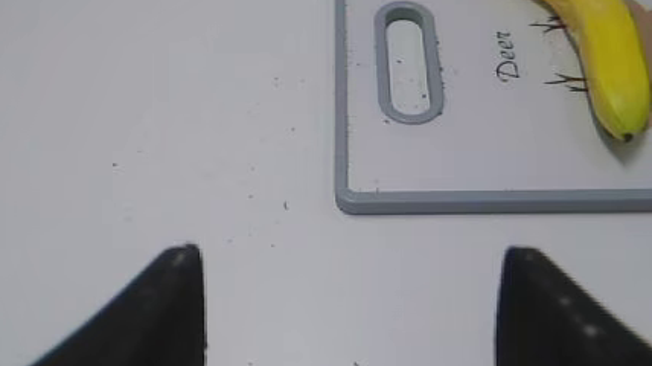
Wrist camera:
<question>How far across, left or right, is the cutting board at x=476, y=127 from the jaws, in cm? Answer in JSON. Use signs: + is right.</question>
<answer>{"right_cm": 8.1}</answer>
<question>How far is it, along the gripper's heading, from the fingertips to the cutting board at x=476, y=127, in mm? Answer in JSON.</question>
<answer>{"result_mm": 312}</answer>
